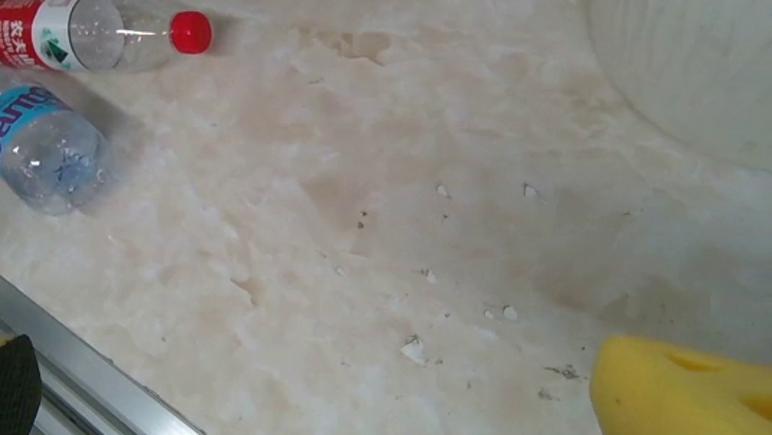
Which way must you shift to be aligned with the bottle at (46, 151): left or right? left
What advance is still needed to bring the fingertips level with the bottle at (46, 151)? approximately 278 millimeters
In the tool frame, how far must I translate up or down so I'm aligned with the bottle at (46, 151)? down by 96 millimeters
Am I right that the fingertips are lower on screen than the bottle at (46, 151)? yes
